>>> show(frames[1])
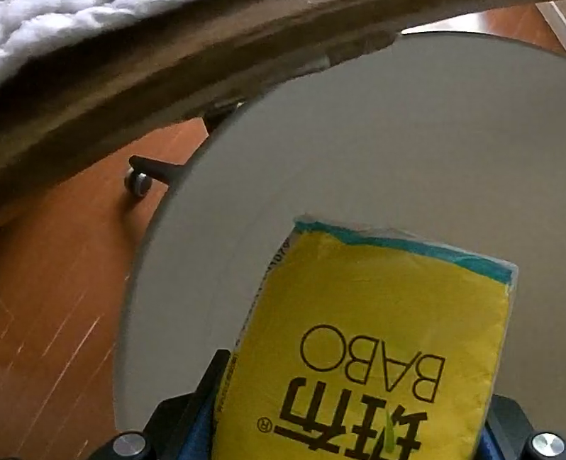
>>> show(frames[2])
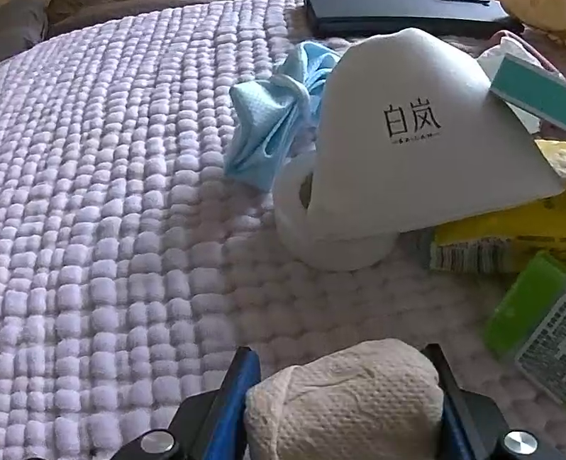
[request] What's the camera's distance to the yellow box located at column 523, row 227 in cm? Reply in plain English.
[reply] The distance from the camera to the yellow box located at column 523, row 227 is 13 cm.
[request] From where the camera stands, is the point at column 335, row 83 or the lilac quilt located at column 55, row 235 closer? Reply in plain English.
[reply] Between the lilac quilt located at column 55, row 235 and the point at column 335, row 83, the nearer to the camera turns out to be the point at column 335, row 83.
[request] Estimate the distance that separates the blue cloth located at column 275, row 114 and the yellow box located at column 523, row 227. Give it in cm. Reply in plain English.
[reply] The real-world distance between the blue cloth located at column 275, row 114 and the yellow box located at column 523, row 227 is approximately 10 cm.
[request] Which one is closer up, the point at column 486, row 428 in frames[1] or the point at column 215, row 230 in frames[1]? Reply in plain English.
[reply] Measured from the camera, the closer of the point at column 486, row 428 in frames[1] and the point at column 215, row 230 in frames[1] is the point at column 486, row 428 in frames[1].
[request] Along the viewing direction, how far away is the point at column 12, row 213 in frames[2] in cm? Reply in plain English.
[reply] The point at column 12, row 213 in frames[2] is at a depth of 19 cm.
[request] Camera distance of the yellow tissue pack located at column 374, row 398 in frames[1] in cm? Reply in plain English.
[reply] From the lens, the yellow tissue pack located at column 374, row 398 in frames[1] is about 8 cm away.
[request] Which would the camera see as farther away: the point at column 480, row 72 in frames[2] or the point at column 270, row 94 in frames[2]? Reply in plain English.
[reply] Given the point at column 480, row 72 in frames[2] and the point at column 270, row 94 in frames[2], the farther one from the lens is the point at column 270, row 94 in frames[2].
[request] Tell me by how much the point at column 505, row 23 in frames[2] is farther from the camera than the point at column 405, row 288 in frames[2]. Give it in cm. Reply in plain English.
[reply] Relative to the point at column 405, row 288 in frames[2], the point at column 505, row 23 in frames[2] is further back by 11 cm.
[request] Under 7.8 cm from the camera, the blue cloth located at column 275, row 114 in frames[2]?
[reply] no
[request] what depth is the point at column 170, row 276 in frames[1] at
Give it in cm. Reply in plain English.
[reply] The camera depth at the point at column 170, row 276 in frames[1] is 14 cm.
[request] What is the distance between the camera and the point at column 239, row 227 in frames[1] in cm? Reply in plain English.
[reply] The point at column 239, row 227 in frames[1] has a depth from the camera of 15 cm.
